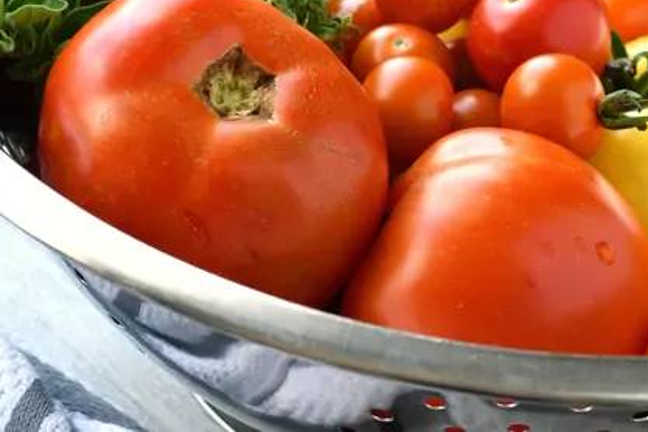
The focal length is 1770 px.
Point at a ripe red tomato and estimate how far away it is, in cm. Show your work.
Position in the image: (216, 137)
Edges: (70, 44), (372, 233)
Apparent size = √((372 − 70)² + (233 − 44)²) = 356 px
Real size ≈ 8.2 cm
Distance from the camera = focal length × real size ÷ apparent size = 1770 × 8.2 ÷ 356 = 40.8 cm
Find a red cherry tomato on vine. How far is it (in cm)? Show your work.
Position in the image: (536, 24)
Edges: (468, 39), (605, 8)
Apparent size = √((605 − 468)² + (39 − 8)²) = 140 px
Real size ≈ 3.7 cm
Distance from the camera = focal length × real size ÷ apparent size = 1770 × 3.7 ÷ 140 = 46.8 cm
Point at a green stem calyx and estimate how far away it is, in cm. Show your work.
Position in the image: (236, 87)
Edges: (202, 73), (274, 104)
Apparent size = √((274 − 202)² + (104 − 73)²) = 78 px
Real size ≈ 1.8 cm
Distance from the camera = focal length × real size ÷ apparent size = 1770 × 1.8 ÷ 78 = 40.8 cm
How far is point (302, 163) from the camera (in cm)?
40.0
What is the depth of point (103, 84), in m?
0.409
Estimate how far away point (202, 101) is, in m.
0.405
